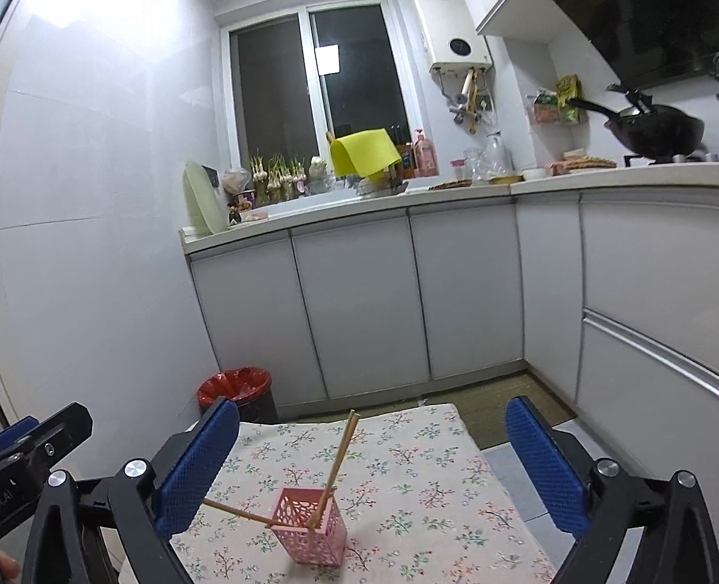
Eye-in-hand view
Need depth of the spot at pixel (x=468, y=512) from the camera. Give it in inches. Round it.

14 inches

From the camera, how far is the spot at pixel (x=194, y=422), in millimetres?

872 millimetres

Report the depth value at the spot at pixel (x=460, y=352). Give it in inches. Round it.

46 inches

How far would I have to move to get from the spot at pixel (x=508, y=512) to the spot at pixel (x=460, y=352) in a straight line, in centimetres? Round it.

85 centimetres

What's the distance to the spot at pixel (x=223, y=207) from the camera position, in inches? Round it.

56 inches

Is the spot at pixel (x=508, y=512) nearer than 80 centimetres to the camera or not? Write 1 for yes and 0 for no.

1

